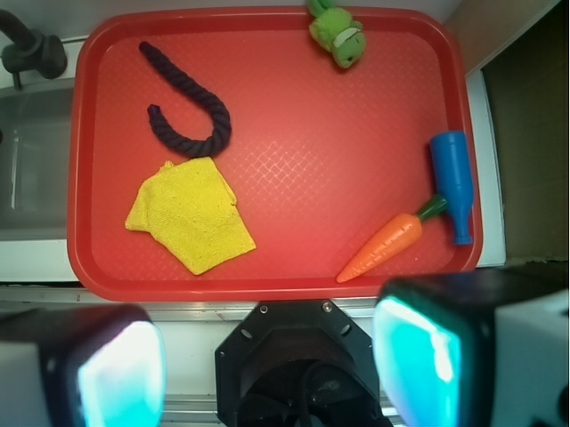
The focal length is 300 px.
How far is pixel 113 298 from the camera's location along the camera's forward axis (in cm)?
27.4

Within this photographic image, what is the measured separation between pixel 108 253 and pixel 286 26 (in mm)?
301

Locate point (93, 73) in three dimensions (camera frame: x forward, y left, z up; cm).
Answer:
(29.5, 18.8, 15.3)

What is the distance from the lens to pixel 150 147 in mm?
295

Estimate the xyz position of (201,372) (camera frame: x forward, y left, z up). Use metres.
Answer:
(0.281, 0.067, -0.151)

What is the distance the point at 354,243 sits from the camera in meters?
0.294

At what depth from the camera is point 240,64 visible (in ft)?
1.000

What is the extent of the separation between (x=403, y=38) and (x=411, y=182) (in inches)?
6.47

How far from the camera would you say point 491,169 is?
30.7cm

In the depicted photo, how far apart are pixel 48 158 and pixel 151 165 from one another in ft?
0.375

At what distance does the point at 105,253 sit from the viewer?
0.286m

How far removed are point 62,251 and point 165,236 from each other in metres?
0.110

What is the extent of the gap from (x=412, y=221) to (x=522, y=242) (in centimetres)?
12.9

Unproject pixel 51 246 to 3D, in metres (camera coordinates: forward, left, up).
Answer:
(0.287, 0.224, -0.030)

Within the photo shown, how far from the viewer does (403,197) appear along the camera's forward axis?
29.9 cm

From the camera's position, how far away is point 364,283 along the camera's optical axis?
27.8cm

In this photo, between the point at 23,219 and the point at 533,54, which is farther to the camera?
the point at 23,219

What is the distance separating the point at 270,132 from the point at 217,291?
16.6cm

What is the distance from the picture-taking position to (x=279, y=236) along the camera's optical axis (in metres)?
0.292
